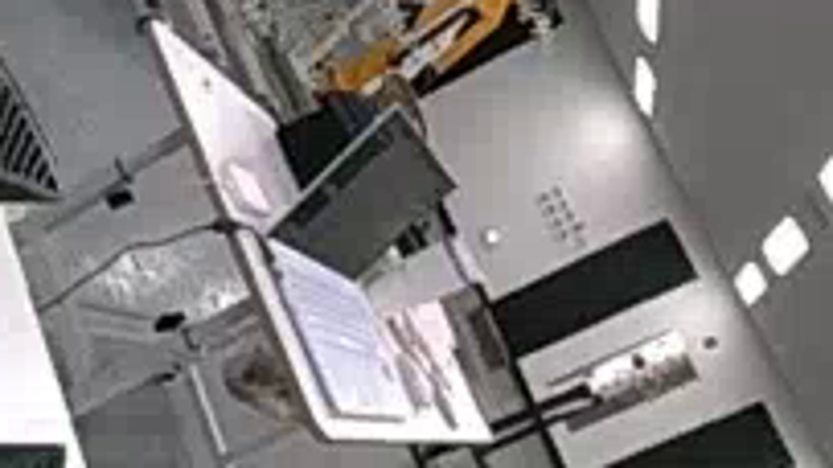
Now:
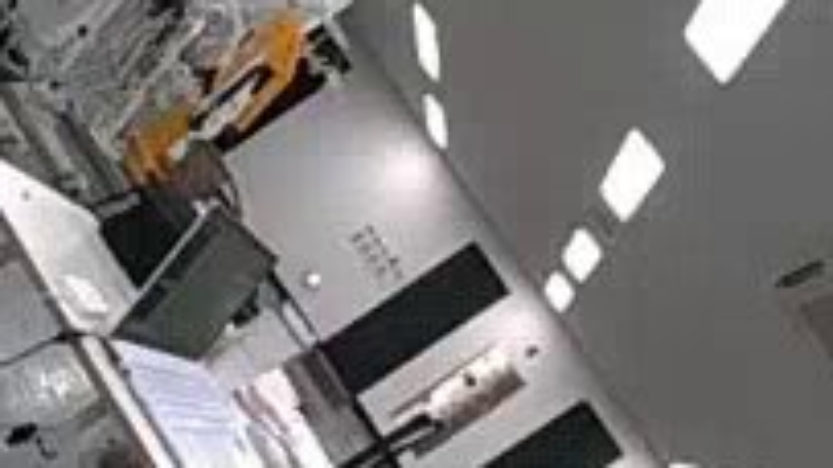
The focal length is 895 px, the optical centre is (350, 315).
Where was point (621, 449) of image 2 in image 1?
[793, 460]
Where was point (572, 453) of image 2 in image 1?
[737, 455]
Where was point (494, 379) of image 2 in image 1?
[665, 366]
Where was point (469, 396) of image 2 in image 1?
[636, 377]
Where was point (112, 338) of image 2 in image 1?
[269, 238]
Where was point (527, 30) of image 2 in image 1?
out of view
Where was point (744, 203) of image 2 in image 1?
out of view
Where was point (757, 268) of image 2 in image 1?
out of view
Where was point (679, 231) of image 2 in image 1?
out of view
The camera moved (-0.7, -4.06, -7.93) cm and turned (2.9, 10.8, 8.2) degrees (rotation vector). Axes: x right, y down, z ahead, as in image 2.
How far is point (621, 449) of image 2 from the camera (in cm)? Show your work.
In image 1: (793, 460)
Lens distortion: small
Without the rotation = (793, 460) rotated by (-2.9, -10.8, -8.2) degrees = (619, 445)
Shift in y = 445 - 449 = -4 px, too small to triangulate
Depth by eye ≈ 902.4 cm
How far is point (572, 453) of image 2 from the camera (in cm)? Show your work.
In image 1: (737, 455)
Lens distortion: small
Without the rotation = (737, 455) rotated by (-2.9, -10.8, -8.2) degrees = (570, 450)
Shift in y = 450 - 453 = -3 px, too small to triangulate
Depth by eye ≈ 907.9 cm
